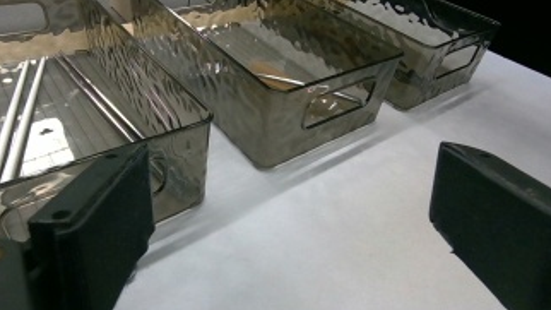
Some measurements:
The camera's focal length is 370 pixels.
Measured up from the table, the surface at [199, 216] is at 0 cm.
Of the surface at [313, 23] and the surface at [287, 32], the surface at [313, 23] is higher.
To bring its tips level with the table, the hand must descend 13 cm.
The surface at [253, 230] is 0 cm above the table.
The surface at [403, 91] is 2 cm above the table.
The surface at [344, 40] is 6 cm above the table.
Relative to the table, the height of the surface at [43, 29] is 3 cm.
